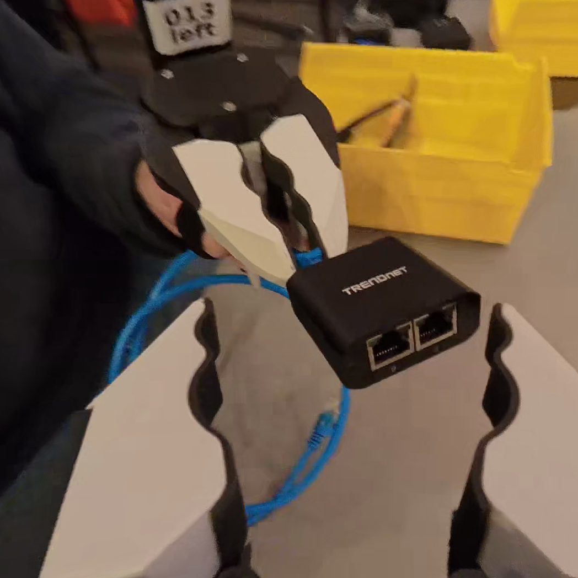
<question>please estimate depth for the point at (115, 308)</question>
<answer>about 46.0cm</answer>
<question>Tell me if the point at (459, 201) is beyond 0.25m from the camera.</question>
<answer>yes</answer>
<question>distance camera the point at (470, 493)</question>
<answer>about 7.3cm</answer>
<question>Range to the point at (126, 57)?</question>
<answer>about 271.6cm</answer>
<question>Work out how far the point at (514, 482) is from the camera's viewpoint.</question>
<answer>about 6.5cm</answer>
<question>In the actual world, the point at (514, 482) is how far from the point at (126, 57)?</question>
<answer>about 304.4cm</answer>
